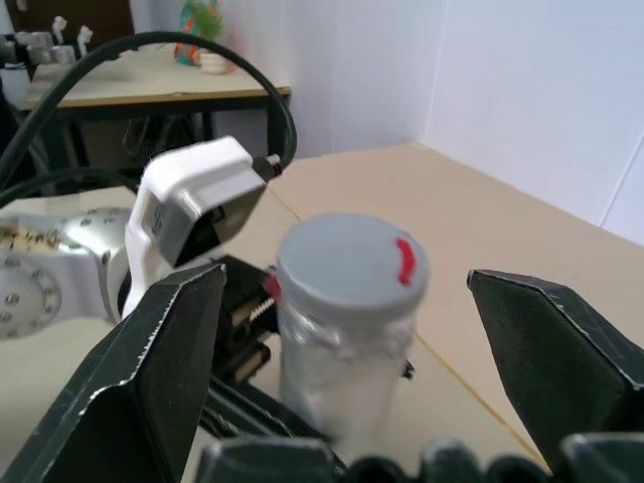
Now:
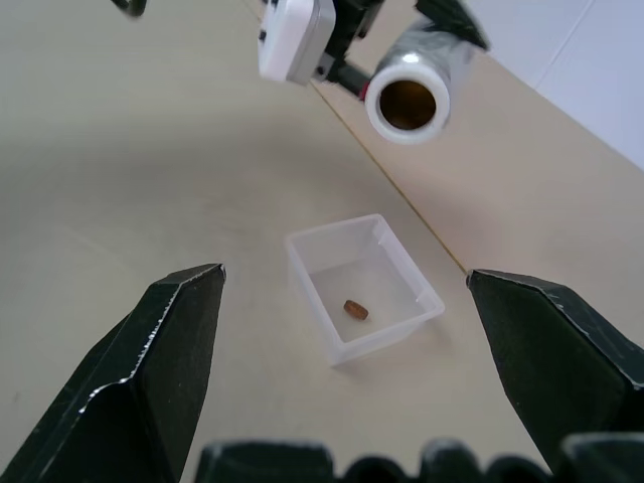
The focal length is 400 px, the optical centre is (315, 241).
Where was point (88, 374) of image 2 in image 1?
on the gripper
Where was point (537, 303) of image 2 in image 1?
on the gripper
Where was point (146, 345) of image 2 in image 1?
on the gripper
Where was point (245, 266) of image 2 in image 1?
out of view
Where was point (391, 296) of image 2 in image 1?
out of view
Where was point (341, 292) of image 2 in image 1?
out of view
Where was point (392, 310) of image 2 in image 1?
out of view
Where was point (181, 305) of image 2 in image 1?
on the gripper
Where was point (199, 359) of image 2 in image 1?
on the gripper
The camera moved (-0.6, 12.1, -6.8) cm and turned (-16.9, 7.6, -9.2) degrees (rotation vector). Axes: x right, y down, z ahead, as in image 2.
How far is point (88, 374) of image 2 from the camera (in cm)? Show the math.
In image 1: it moves with the camera, so can't triangulate
Depth ≈ 5.9 cm
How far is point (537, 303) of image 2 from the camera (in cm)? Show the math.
In image 1: it moves with the camera, so can't triangulate
Depth ≈ 7.4 cm
